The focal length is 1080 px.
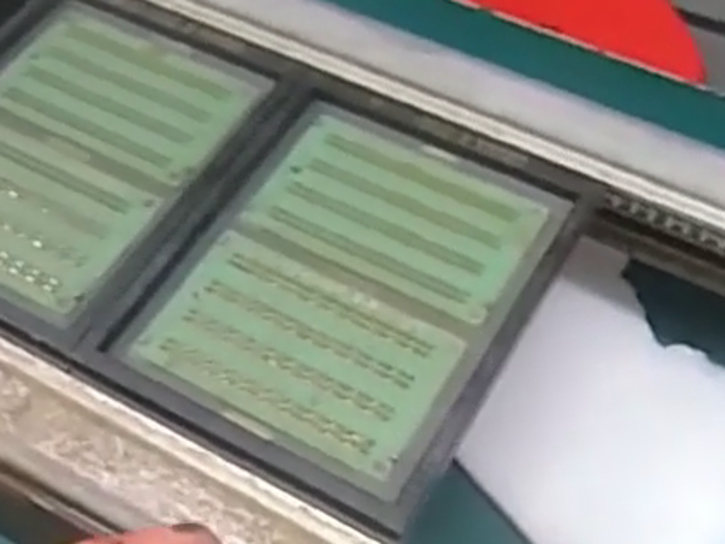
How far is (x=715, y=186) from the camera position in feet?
1.822

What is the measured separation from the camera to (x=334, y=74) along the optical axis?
2.015ft

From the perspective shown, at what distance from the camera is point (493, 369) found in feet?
1.670

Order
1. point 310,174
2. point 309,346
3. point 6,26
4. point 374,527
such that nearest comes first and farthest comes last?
point 374,527 → point 309,346 → point 310,174 → point 6,26

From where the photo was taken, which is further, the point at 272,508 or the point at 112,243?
the point at 112,243

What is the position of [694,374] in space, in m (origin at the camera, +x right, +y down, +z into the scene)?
(0.189, 0.058, 0.618)

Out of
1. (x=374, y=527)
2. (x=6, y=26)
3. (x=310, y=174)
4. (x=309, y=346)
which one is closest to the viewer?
(x=374, y=527)

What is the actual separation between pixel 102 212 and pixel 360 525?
0.726 feet

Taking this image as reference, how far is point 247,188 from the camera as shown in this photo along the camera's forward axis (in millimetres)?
570

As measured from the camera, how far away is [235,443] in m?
0.484

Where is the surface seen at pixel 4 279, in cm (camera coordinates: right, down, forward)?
(-18.0, 0.4, 54.0)

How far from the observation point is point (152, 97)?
61.3 cm

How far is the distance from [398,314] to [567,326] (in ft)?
0.487

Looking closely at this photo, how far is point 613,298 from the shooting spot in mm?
651

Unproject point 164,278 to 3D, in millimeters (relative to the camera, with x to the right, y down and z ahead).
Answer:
(-98, 3, 533)

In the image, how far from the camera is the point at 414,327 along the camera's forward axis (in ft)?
1.717

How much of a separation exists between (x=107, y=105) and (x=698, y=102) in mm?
405

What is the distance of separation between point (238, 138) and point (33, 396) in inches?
7.18

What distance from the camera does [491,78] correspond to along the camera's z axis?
0.597m

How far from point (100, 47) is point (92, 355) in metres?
0.215

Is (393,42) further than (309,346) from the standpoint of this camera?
Yes

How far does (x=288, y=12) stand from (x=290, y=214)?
0.444ft

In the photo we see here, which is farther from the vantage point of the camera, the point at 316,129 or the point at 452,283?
the point at 316,129
